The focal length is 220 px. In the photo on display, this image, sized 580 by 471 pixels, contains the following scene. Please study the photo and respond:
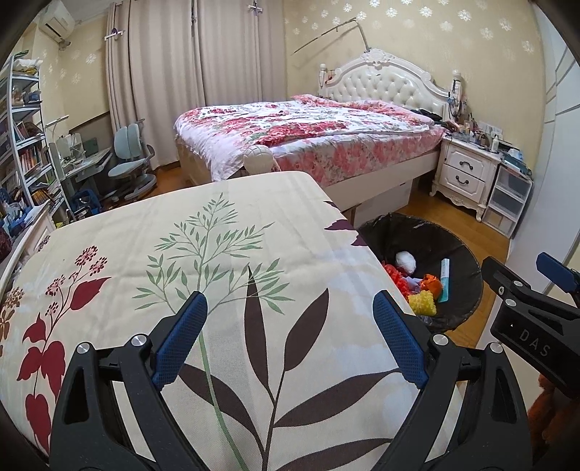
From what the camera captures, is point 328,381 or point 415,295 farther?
point 415,295

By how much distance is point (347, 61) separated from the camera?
84.15 inches

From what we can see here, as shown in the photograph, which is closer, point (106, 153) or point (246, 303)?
point (246, 303)

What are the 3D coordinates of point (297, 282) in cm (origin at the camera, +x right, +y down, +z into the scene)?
(0.7, 4.9, 22.8)

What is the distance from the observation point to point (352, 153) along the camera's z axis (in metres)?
0.893

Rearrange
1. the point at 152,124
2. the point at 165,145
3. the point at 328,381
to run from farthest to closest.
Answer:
the point at 165,145 → the point at 152,124 → the point at 328,381

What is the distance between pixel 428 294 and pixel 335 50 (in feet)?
10.313

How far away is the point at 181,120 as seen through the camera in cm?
159.5

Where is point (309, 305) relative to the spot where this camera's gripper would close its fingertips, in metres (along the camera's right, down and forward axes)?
(0.018, 0.033, 0.074)

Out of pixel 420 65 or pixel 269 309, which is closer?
pixel 269 309

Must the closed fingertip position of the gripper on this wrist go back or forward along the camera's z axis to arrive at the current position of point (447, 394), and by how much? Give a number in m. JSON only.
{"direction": "back", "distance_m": 0.089}

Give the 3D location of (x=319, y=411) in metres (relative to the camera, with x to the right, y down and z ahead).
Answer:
(0.020, 0.128, 0.124)

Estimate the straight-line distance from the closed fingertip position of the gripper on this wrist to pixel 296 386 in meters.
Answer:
0.081

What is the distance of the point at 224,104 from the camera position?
251.8 cm

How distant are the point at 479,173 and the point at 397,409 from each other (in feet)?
6.037

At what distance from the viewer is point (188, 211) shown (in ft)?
1.157

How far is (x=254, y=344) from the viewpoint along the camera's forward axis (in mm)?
171

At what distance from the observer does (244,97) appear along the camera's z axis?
261.7cm

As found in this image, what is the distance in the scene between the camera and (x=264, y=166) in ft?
2.127

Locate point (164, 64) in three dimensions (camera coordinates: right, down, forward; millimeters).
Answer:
(-1512, -2026, 1756)

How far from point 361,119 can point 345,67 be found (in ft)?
5.657

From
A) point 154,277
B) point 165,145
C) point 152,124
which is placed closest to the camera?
point 154,277

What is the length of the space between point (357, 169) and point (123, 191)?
7.902 ft

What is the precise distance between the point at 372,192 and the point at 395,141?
1.032 ft

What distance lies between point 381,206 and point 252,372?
1.367 metres

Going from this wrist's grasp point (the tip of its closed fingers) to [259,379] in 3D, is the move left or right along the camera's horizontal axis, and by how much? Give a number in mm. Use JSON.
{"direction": "left", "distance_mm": 24}

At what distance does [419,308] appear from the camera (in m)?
0.318
